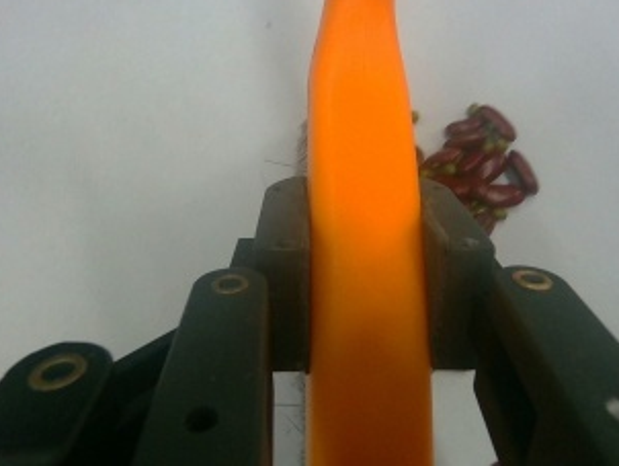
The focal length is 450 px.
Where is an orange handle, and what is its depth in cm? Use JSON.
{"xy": [367, 391], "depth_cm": 7.8}
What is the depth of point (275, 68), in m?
0.179
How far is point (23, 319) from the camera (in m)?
0.156
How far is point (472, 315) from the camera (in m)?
0.078
